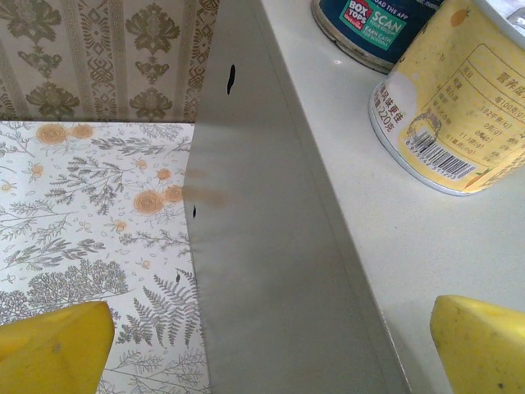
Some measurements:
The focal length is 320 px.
Right or left — which way should the gripper go to back away from the greenish label at column 372, row 22?
Left
Along the camera's axes, how far is it from the greenish label at column 372, row 22 to the yellow can at column 447, row 110 in each of left/right, up/down and forward/back? Round it.
Right: 1 inch, down: 2 inches and back: 1 inch
